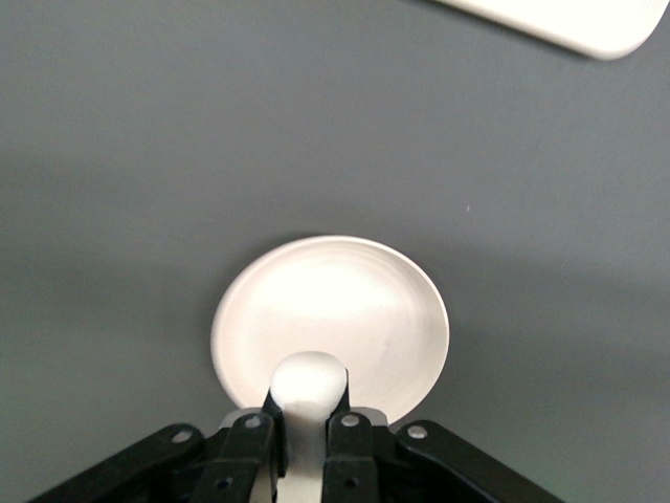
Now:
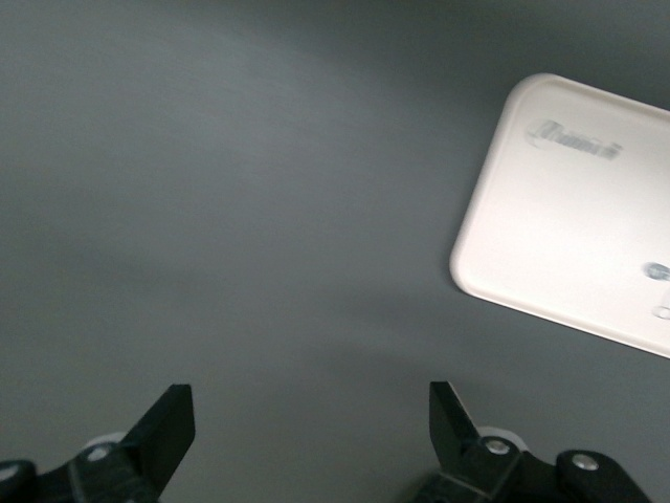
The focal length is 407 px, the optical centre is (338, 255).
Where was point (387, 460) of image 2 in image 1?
[202, 235]
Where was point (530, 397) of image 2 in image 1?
[385, 127]
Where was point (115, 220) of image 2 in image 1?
out of view
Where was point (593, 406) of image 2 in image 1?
[468, 135]
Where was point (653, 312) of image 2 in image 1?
out of view
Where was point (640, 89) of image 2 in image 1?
out of view
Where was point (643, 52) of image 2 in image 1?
out of view
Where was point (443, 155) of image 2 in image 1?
out of view
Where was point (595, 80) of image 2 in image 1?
out of view
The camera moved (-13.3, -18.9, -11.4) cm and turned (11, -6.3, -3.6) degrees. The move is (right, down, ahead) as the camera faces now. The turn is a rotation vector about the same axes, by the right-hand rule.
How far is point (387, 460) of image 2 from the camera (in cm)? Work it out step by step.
In image 1: (202, 235)
Lens distortion: small
Without the rotation = (202, 235) rotated by (-11, 6.3, 3.6) degrees = (249, 306)
Disparity in y = 306 - 460 = -154 px
Pixels from centre = 306 - 255 = 51 px
Depth = (focal length × move down - pixels from centre × move ahead) / disparity = (407 × (-18.9) - 51 × (-11.4)) / (-154) = (-7692.3 - (-581.4)) / (-154) = -7110.9 / (-154) = 46.2 cm
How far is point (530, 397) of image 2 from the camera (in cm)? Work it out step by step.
In image 1: (385, 127)
Lens distortion: small
Without the rotation = (385, 127) rotated by (-11, 6.3, 3.6) degrees = (434, 212)
Disparity in y = 212 - 397 = -185 px
Pixels from centre = 212 - 255 = -43 px
Depth = (focal length × move down - pixels from centre × move ahead) / disparity = (407 × (-18.9) - (-43) × (-11.4)) / (-185) = (-7692.3 - 490.2) / (-185) = -8182.5 / (-185) = 44.2 cm
